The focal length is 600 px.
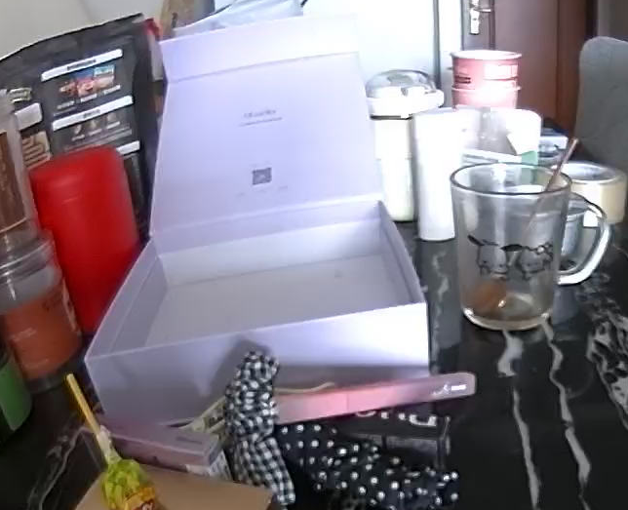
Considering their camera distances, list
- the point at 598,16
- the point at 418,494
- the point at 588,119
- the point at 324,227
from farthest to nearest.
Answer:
1. the point at 598,16
2. the point at 588,119
3. the point at 324,227
4. the point at 418,494

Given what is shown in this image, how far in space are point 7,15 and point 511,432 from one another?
2.467ft

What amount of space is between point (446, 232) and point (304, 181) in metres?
0.154

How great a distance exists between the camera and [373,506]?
0.924 feet

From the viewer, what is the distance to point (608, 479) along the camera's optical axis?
27.1cm

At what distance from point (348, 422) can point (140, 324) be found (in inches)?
9.52

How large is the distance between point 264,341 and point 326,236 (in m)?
0.225

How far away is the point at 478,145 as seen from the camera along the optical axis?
67.1cm

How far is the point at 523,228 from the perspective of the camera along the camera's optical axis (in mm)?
384

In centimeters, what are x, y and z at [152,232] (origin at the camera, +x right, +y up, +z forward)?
(-15.6, 2.6, 56.7)

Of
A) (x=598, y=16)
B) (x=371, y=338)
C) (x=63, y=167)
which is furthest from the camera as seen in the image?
(x=598, y=16)

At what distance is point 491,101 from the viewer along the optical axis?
69.4cm

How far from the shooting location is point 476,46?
3836mm

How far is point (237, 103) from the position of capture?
0.649 m

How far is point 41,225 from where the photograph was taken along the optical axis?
0.484 metres

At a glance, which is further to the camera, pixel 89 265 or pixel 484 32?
pixel 484 32

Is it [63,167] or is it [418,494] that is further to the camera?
[63,167]

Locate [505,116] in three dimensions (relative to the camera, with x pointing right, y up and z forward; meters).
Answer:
(0.208, 0.163, 0.649)

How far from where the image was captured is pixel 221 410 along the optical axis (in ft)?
1.176

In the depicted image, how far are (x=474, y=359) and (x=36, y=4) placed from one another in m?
0.740

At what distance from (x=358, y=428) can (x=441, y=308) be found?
0.186 metres

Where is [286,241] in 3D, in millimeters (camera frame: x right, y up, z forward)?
(-27, 13, 573)

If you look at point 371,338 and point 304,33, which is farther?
point 304,33
